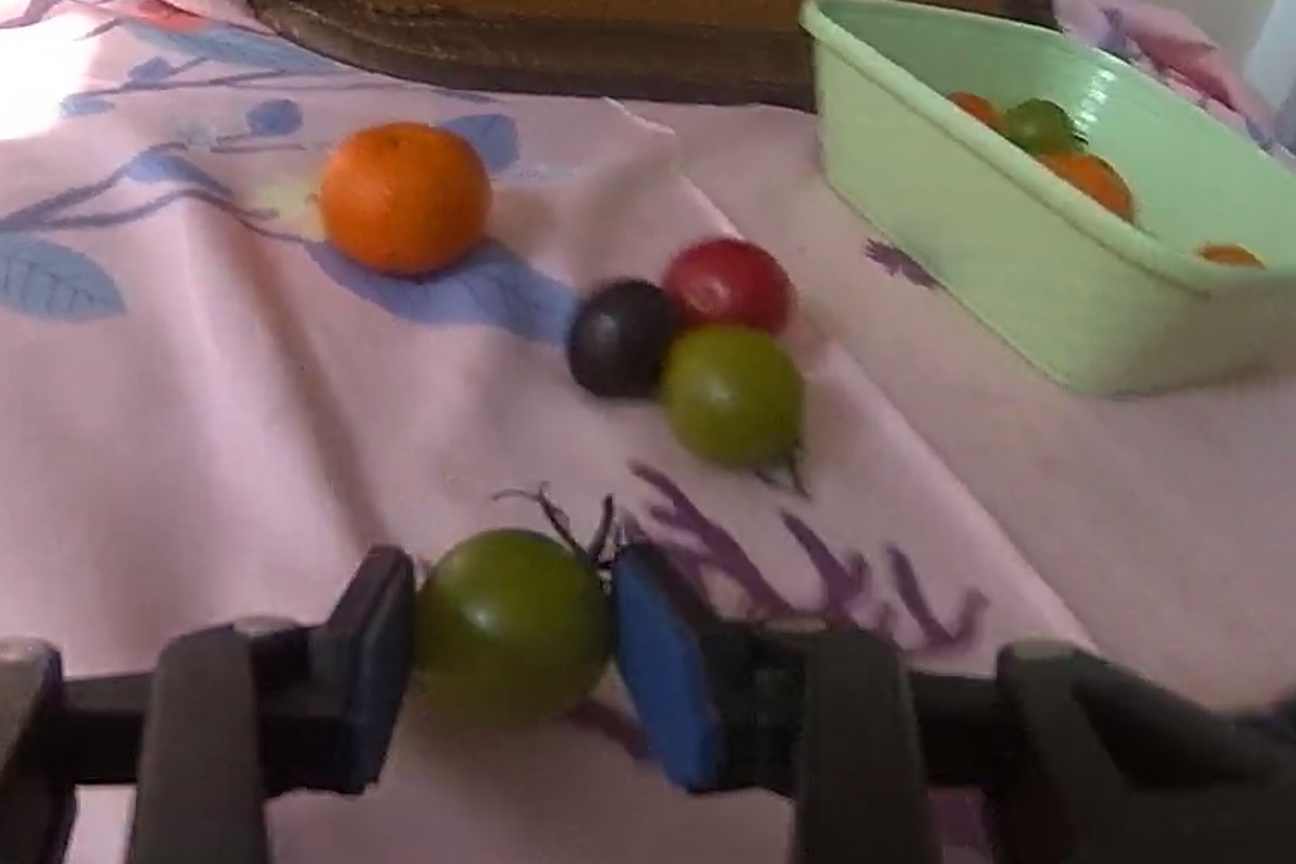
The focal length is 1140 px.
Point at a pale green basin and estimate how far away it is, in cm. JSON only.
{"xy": [1084, 269], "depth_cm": 25.7}
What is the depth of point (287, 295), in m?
0.24
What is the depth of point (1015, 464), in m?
0.24
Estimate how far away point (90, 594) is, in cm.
16.0
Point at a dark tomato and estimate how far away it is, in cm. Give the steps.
Position in the image: (622, 338)
Edges: (594, 397), (645, 280)
Apparent size = sqrt((645 - 594)^2 + (397 - 280)^2) = 128 px
Physical size ≈ 2.6 cm
Distance = focal length * physical size / apparent size = 1140 * 2.6 / 128 = 23.2 cm
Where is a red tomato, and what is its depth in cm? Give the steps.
Position in the image: (728, 284)
Edges: (665, 274), (792, 291)
Apparent size = sqrt((792 - 665)^2 + (291 - 274)^2) = 128 px
Physical size ≈ 2.8 cm
Distance = focal length * physical size / apparent size = 1140 * 2.8 / 128 = 24.9 cm
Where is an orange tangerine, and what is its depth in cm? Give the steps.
Position in the image: (405, 196)
Edges: (317, 185), (491, 212)
Apparent size = sqrt((491 - 317)^2 + (212 - 185)^2) = 176 px
Physical size ≈ 3.9 cm
Distance = focal length * physical size / apparent size = 1140 * 3.9 / 176 = 25.3 cm
